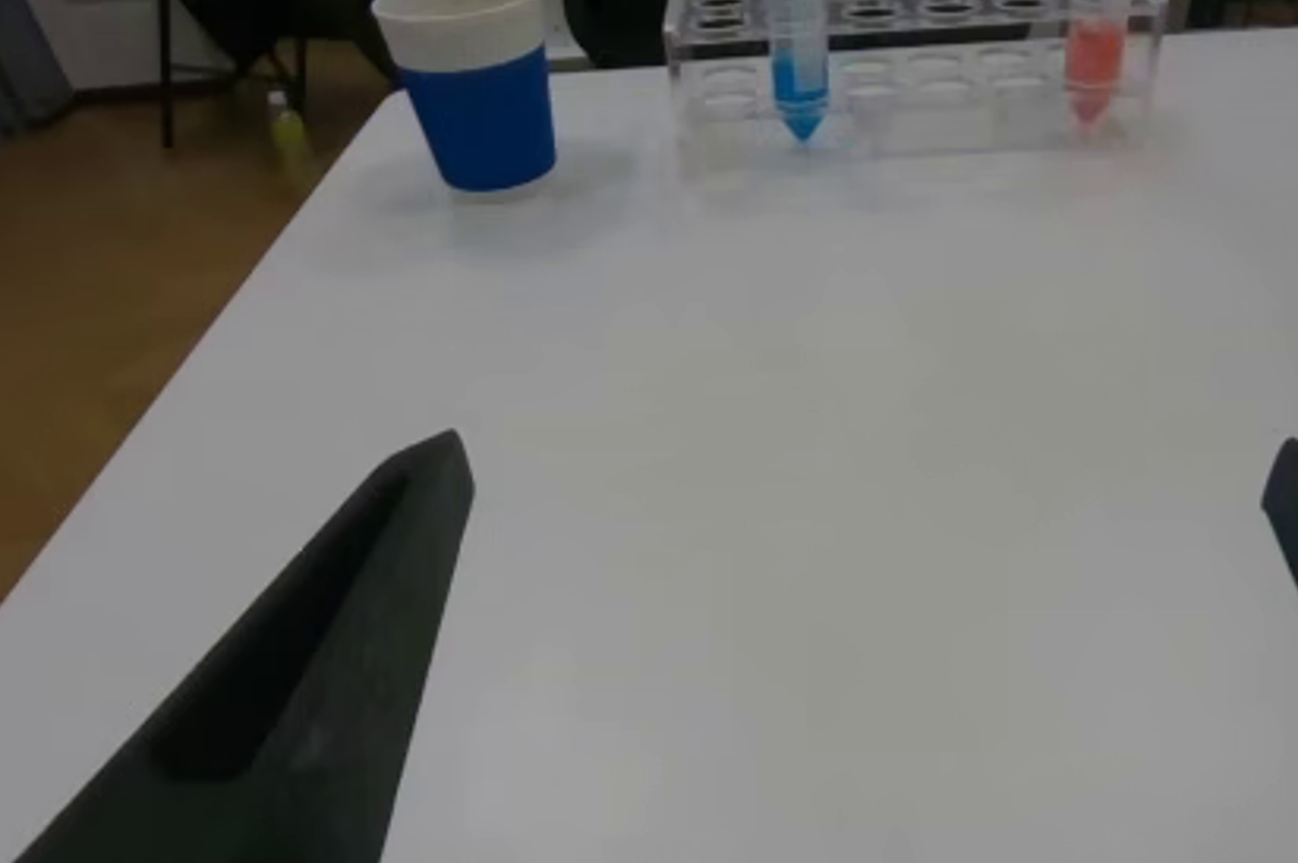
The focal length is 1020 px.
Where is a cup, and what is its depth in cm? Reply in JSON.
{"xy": [461, 20], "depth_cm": 44.0}
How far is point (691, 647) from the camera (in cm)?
28.9
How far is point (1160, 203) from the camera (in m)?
0.470
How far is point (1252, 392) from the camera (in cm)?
36.3
